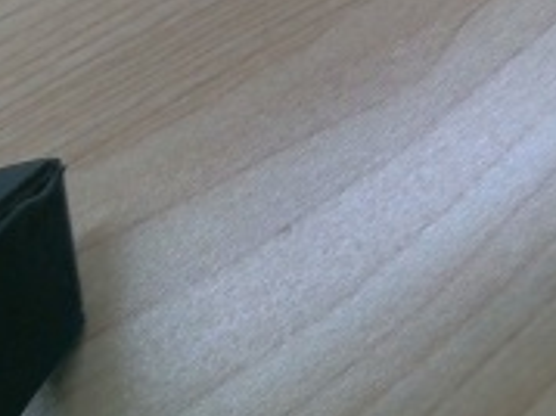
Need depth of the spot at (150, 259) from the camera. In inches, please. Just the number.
4.1
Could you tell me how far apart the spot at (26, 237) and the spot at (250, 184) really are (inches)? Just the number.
1.5
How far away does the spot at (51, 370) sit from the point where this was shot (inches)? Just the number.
3.5
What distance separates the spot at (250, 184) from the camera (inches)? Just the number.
4.2
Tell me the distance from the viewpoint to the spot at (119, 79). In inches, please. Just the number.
4.5
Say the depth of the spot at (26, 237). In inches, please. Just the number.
3.1
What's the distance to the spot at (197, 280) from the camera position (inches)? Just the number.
4.0
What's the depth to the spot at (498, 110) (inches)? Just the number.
4.3
